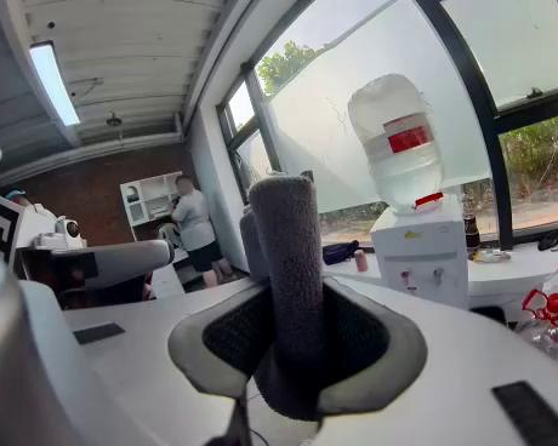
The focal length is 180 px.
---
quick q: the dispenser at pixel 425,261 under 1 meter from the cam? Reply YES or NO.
YES
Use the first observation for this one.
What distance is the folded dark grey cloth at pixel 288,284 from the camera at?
0.10 meters
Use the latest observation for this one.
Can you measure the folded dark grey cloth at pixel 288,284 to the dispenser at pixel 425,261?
0.63 meters
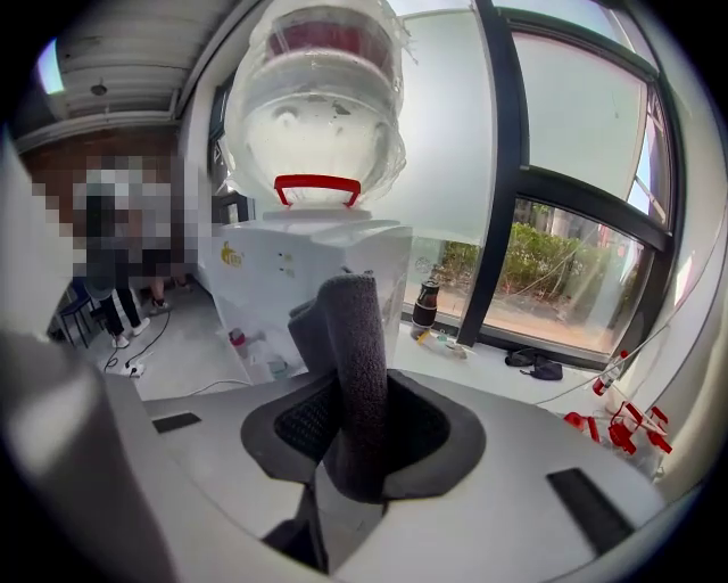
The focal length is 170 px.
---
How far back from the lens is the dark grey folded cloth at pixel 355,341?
0.09 meters
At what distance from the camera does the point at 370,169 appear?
0.21 meters
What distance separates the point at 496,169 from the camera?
0.41 meters
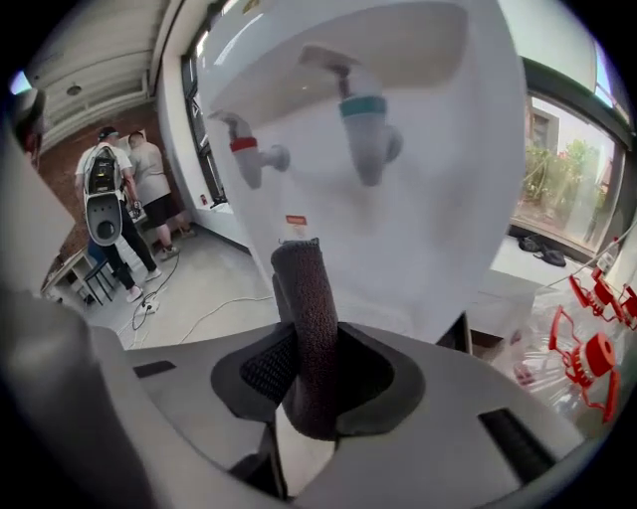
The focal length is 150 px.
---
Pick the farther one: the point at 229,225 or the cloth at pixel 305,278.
the point at 229,225
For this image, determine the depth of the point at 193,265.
1.24 meters
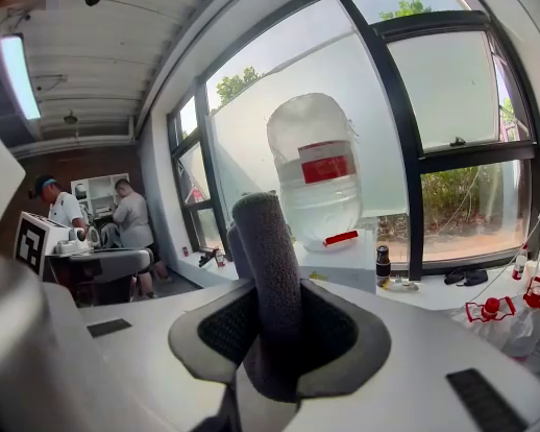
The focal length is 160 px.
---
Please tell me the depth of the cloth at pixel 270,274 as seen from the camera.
0.09 meters
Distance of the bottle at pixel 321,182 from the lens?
0.39 meters
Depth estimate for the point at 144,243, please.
1.85 meters
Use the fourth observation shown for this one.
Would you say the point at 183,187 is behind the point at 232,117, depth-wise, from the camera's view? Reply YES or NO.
YES
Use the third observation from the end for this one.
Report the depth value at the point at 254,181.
0.21 meters
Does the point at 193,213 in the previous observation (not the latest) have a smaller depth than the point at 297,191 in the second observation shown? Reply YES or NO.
NO
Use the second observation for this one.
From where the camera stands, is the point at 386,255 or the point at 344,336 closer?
the point at 344,336
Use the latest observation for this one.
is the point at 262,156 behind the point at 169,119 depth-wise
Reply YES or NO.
NO
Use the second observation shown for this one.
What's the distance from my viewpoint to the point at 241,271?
0.17 meters
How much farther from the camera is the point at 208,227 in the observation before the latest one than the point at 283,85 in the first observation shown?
0.31 meters
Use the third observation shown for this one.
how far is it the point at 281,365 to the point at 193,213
2.83 meters
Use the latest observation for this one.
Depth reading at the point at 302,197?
0.43 meters
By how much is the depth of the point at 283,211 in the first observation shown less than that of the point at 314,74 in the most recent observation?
0.71 meters
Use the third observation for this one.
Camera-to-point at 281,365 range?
0.08 meters
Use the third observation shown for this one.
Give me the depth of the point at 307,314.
0.09 meters
